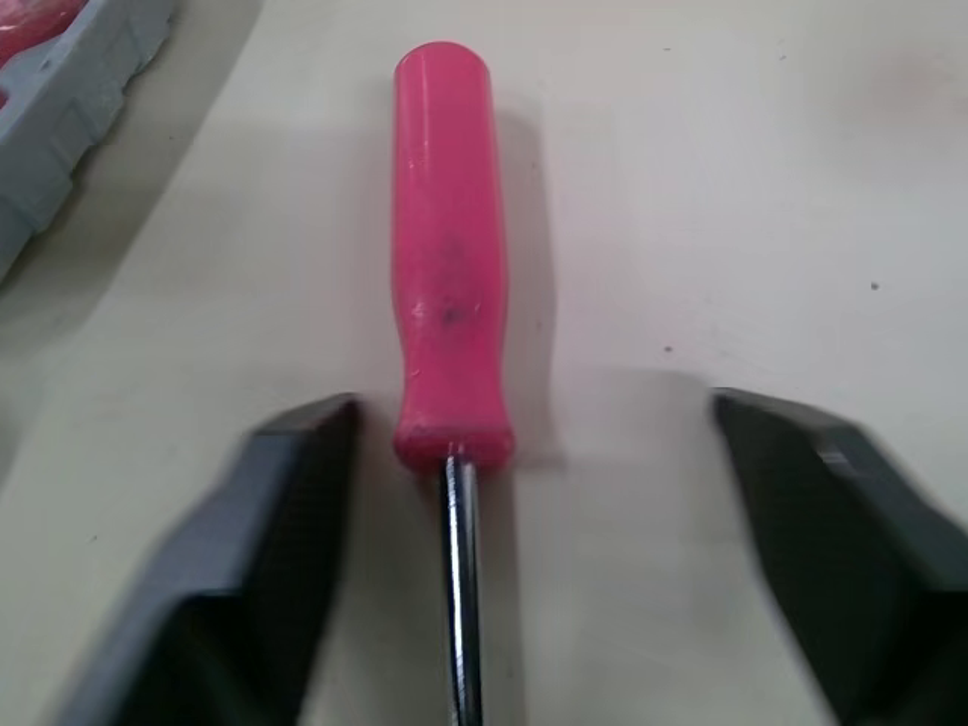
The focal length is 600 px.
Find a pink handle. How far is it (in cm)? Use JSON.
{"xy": [449, 257], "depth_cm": 9.7}
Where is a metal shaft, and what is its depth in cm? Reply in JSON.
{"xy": [462, 607], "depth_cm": 7.9}
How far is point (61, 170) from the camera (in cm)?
11.5
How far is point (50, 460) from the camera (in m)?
0.094
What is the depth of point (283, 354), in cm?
10.2
